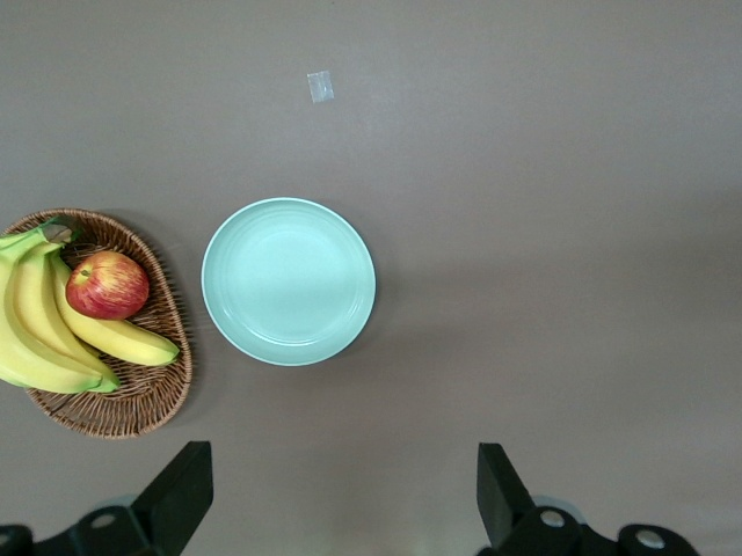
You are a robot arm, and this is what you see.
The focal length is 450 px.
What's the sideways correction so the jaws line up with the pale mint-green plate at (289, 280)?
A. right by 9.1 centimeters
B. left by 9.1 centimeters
B

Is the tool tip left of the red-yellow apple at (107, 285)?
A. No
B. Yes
A

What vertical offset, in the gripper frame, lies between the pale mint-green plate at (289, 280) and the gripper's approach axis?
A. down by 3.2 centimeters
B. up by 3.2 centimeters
B

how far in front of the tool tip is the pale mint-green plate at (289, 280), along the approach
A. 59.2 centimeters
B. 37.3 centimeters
B

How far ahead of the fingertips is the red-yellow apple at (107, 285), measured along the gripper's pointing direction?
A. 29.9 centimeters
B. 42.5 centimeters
A

